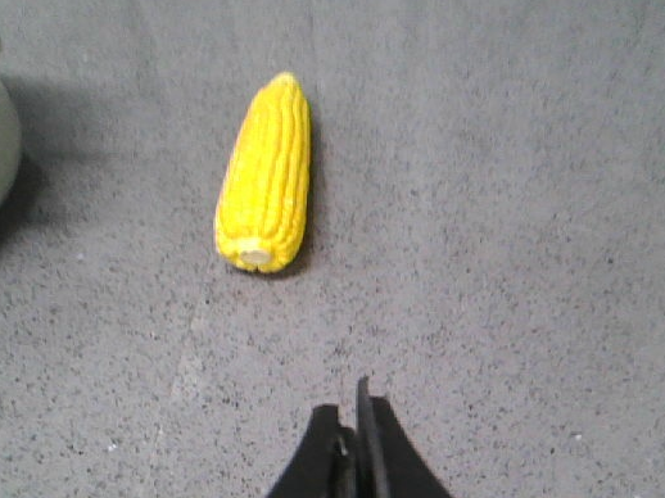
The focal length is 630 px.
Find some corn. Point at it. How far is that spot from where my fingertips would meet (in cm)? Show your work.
Where the fingertips would meet: pixel (357, 452), depth ~ 11.7 cm
Corn: pixel (263, 197), depth ~ 35.0 cm
Forward = object depth - fingertip depth = 35.0 - 11.7 = 23.3 cm
Right of the fingertips ~ -4.6 cm
Down from the fingertips ~ -7.7 cm
Straight-line distance = sqrt(forward**2 + right**2 + down**2) = sqrt(23.3**2 + (-4.6)**2 + (-7.7)**2) = 25.0 cm
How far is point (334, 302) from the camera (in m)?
0.359
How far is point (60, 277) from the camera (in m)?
0.375
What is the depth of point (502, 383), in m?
0.321
